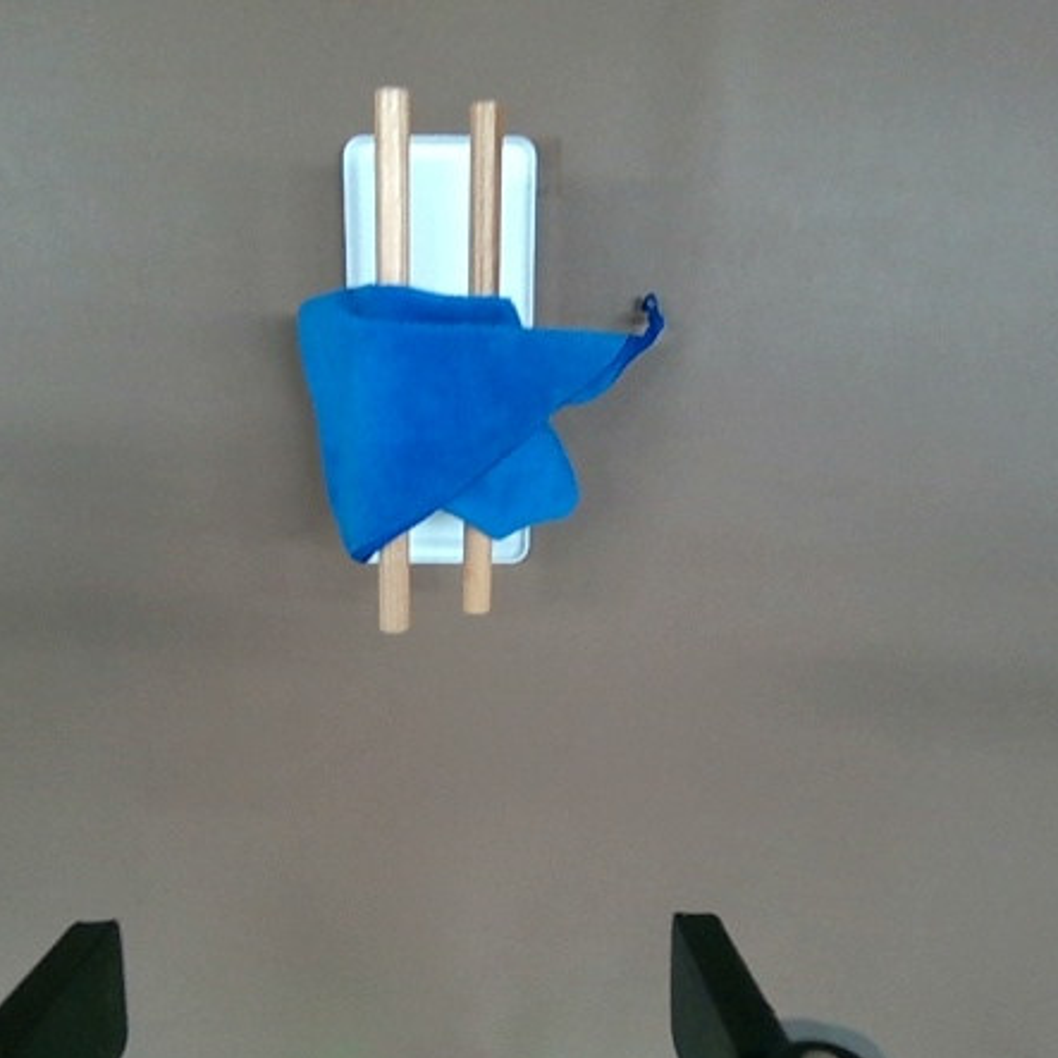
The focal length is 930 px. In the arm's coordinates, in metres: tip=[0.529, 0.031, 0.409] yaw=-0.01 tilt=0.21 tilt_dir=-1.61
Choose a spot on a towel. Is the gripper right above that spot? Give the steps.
Towel: at (435, 392)
Where the gripper would land: (447, 488)
Offset right in the image ≈ -0.001 m
Offset up in the image ≈ 0.069 m
Image right, in the arm's axes = (cos(yaw), sin(yaw)) = (cos(-0.01), sin(-0.01)) = (1.000, -0.010)
Image up, in the arm's axes = (-sin(yaw), cos(yaw)) = (0.010, 1.000)
Move = offset right × image right + offset up × image up = -0.001 × (1.000, -0.010) + 0.069 × (0.010, 1.000) = (0.000, 0.069) m
Goal = tip + move = (0.529, 0.031) + (0.000, 0.069) = (0.529, 0.100) m
Length of the move = √(0.000² + 0.069²) = 0.069 m
Lined up (within 0.02 m)? 0.069 ≥ 0.02, so no
